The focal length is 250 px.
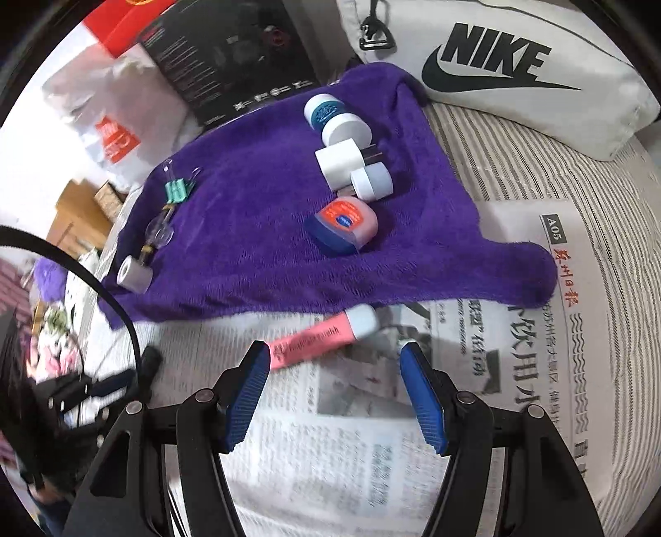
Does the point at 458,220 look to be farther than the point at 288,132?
No

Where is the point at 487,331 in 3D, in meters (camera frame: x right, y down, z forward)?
(0.078, 0.026, 0.112)

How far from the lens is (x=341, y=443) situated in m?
0.113

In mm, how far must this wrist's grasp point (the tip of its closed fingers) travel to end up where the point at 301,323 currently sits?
31

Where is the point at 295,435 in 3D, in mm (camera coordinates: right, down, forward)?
(-23, 85, 121)

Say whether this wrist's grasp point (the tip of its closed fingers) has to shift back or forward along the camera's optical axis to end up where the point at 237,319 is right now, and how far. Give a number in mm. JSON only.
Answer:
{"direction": "forward", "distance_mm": 34}

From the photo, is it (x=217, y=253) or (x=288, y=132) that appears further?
(x=288, y=132)

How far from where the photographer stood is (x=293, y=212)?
18.0 cm

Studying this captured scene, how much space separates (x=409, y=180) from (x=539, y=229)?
0.093 m

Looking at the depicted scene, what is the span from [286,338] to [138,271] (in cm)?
18.3

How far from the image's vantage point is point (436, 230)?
10.8 centimetres

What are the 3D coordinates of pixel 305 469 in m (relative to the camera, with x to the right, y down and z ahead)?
(-0.016, 0.102, 0.110)

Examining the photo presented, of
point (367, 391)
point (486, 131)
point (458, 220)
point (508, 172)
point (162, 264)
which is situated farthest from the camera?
point (162, 264)

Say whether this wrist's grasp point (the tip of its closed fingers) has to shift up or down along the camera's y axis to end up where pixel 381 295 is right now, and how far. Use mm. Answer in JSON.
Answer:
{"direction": "up", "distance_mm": 29}

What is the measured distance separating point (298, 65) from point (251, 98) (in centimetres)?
9.0

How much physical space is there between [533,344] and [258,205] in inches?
8.42

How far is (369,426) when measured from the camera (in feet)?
0.369

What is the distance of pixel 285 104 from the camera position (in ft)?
0.694

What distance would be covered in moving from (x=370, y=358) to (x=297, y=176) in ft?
0.498

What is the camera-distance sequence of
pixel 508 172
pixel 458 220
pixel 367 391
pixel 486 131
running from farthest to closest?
pixel 486 131, pixel 508 172, pixel 367 391, pixel 458 220

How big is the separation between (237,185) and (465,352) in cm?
23.0

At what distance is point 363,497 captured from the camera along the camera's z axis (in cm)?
9.4

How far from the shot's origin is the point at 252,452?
0.121 meters

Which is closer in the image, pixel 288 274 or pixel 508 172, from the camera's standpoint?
pixel 288 274

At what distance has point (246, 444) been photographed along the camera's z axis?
124mm

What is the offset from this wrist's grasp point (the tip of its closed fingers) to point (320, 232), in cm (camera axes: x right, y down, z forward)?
(-1.0, -6.3, 0.8)

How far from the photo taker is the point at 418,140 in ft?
0.462
